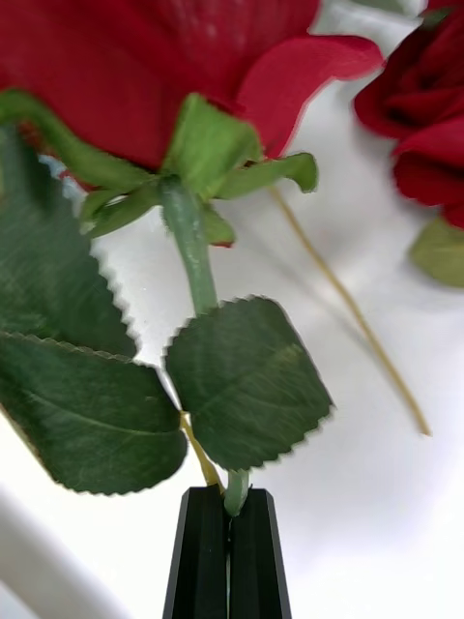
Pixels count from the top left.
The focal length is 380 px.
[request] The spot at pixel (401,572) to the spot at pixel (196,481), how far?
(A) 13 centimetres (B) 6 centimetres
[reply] (A)
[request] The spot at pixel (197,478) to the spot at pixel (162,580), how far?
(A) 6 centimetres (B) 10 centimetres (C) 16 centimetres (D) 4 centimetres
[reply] (A)
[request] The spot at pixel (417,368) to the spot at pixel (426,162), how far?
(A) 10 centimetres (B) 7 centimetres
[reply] (A)
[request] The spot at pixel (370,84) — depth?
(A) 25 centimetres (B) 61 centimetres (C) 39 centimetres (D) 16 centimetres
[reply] (D)
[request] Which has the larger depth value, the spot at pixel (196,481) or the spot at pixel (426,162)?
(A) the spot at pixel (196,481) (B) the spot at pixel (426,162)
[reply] (A)
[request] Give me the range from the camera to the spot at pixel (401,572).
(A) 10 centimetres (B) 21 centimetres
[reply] (B)
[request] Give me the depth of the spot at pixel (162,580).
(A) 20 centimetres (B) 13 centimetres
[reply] (A)
